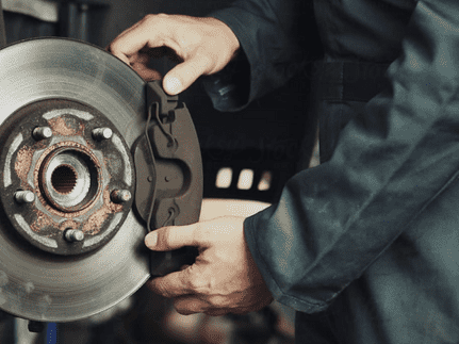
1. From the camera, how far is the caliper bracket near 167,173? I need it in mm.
About 1084 millimetres.
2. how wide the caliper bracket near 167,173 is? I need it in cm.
Close to 6.9 centimetres.
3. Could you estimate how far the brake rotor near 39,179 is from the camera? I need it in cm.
101.2 centimetres or so.
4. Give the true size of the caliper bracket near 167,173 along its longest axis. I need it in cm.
Approximately 20.7 centimetres.
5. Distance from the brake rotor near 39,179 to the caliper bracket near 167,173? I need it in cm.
My estimate is 15.0 centimetres.
